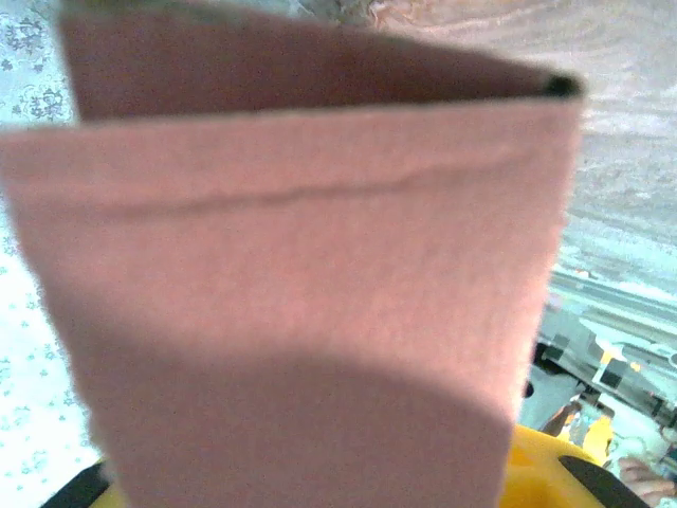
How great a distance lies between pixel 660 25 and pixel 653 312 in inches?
10.77

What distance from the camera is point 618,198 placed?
178 mm

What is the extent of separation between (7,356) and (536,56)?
76.7 cm

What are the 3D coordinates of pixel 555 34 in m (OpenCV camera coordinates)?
(0.061, -0.062, 0.115)

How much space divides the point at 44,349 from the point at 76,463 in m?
0.202

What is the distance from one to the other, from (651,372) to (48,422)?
803 millimetres

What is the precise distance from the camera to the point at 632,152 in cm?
14.5

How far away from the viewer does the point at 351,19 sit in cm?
16.2

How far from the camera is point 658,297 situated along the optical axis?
26.5 cm

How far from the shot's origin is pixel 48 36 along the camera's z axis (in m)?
0.558

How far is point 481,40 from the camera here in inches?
5.27

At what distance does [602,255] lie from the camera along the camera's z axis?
0.250 meters

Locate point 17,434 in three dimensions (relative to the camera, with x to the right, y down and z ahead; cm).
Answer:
(-49.5, 27.6, 62.9)

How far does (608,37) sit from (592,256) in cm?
18.7

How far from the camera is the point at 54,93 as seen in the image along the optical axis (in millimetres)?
577

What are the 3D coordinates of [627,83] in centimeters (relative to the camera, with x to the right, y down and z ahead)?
(8.2, -4.9, 11.7)

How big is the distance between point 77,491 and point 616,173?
0.191 m

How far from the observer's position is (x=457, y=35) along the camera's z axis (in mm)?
137
